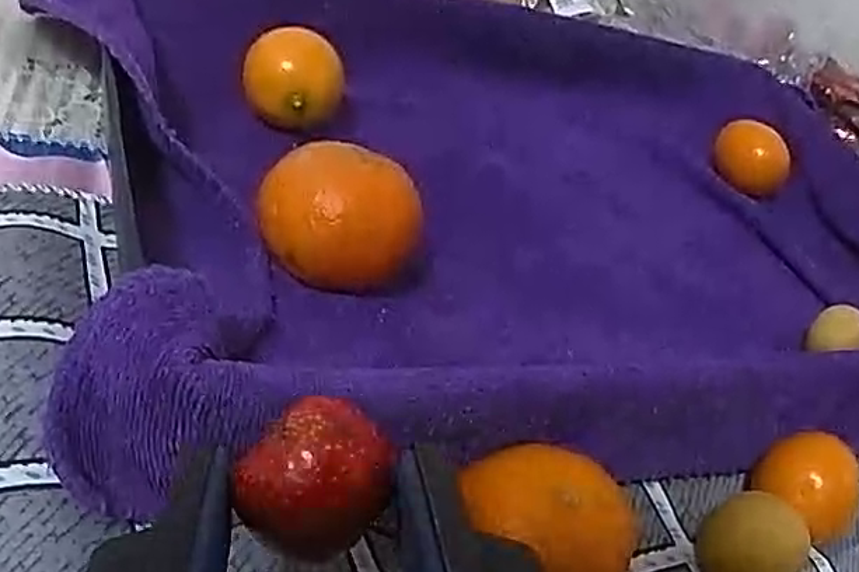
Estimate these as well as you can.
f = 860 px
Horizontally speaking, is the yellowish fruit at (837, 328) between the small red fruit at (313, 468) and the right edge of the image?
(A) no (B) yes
B
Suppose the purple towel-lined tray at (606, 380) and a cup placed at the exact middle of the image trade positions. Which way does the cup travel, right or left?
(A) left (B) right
B
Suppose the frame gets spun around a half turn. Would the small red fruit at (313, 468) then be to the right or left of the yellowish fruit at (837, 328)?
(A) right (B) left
A
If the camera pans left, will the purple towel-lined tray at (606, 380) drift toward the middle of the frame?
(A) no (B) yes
A
